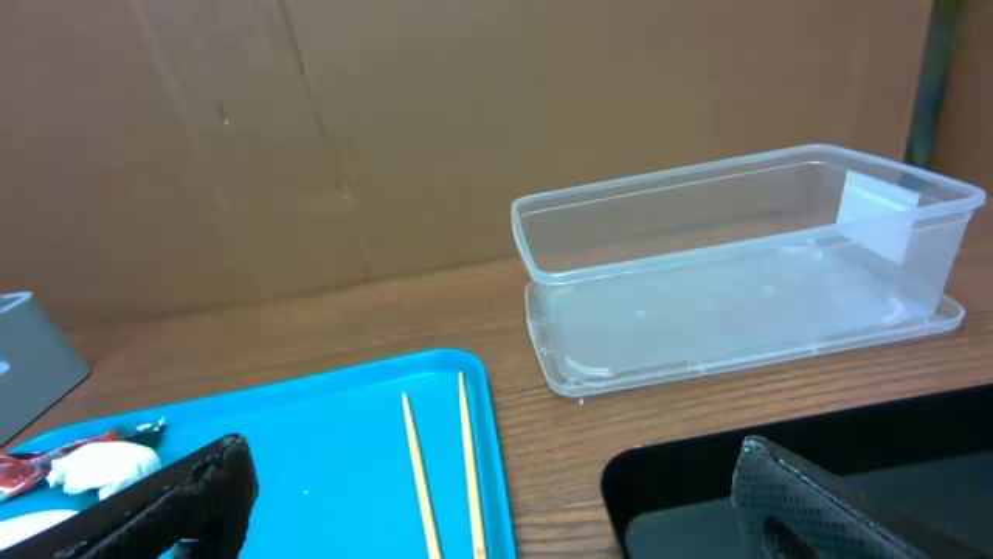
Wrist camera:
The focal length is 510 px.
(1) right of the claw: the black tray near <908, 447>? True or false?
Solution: True
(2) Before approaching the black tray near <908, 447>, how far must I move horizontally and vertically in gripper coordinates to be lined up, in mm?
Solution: Right by 229 mm / down by 129 mm
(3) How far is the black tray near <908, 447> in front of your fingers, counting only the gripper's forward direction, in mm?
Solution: 141 mm
